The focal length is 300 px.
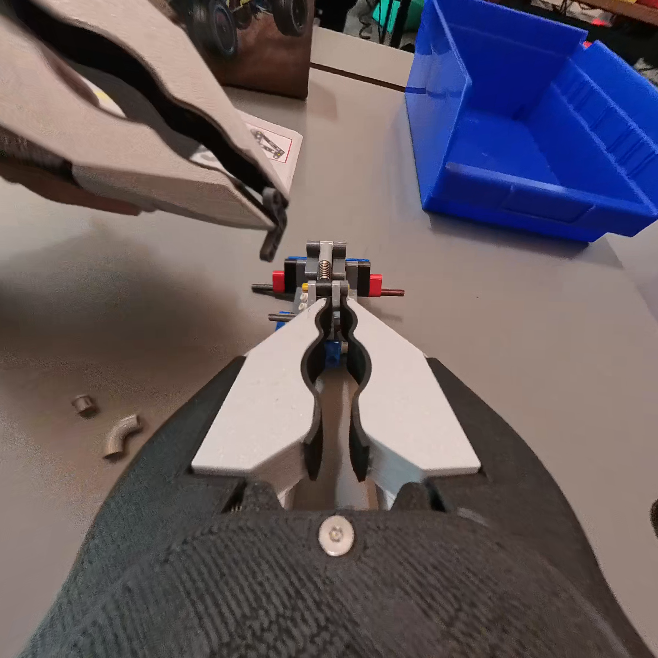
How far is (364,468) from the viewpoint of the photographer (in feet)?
0.243

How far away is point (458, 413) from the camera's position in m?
0.075

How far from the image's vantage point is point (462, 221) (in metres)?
0.289

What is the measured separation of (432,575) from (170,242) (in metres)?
0.237

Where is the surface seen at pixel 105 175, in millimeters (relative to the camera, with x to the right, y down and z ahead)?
(-69, -47, 94)

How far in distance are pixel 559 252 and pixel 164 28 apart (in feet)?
1.117

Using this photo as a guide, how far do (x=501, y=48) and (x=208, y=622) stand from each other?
22.52 inches

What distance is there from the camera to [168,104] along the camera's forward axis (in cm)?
10.3

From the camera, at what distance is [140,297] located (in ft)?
0.624

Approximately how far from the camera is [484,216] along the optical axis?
0.281 metres

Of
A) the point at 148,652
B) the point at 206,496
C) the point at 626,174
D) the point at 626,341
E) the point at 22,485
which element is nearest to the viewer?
the point at 148,652

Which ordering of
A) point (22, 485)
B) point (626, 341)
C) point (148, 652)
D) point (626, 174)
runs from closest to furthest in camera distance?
point (148, 652), point (22, 485), point (626, 341), point (626, 174)

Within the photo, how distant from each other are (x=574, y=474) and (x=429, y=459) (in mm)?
175

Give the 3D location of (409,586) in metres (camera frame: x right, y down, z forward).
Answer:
(0.012, 0.038, 0.044)

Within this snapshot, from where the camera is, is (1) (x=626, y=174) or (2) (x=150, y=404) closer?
(2) (x=150, y=404)

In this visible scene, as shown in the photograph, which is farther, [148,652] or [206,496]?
[206,496]

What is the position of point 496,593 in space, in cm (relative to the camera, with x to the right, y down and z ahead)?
(2.4, 3.9, 4.3)

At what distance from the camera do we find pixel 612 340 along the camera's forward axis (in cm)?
23.8

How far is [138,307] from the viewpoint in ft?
0.613

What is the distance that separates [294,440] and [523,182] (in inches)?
11.15

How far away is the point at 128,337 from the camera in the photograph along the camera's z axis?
0.577ft

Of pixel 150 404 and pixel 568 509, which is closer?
pixel 568 509

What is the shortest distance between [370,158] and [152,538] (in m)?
0.355
